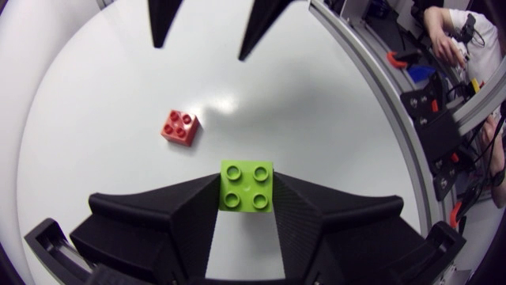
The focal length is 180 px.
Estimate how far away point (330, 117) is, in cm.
20.2
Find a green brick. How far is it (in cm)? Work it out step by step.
Pixel: (247, 184)
Edge pixels: (245, 211), (247, 160)
Size in the image = sqrt((247 - 245)^2 + (211 - 160)^2) = 51 px
Physical size: about 3.2 cm
Distance from the camera = focal length * physical size / size in the image = 180 * 3.2 / 51 = 11.3 cm
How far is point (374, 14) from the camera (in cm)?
162.0
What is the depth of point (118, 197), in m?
0.043
